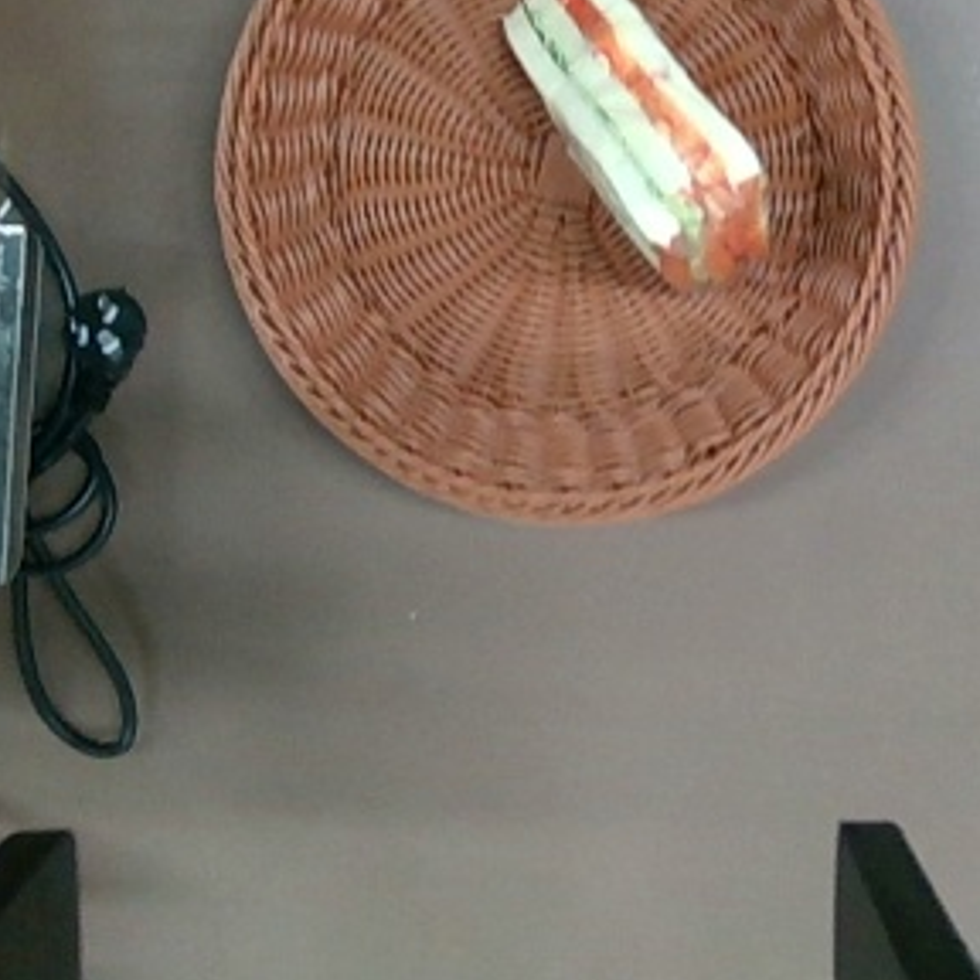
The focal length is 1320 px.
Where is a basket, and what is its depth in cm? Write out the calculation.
Location: (362, 335)
Endpoints: (223, 227), (914, 112)
Apparent size = sqrt((914 - 223)**2 + (227 - 112)**2) = 701 px
Physical size ~ 29.0 cm
Distance from the camera = focal length * physical size / apparent size = 1320 * 29.0 / 701 = 54.6 cm
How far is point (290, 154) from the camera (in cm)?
55.8
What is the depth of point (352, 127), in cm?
57.2
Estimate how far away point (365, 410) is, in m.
0.572
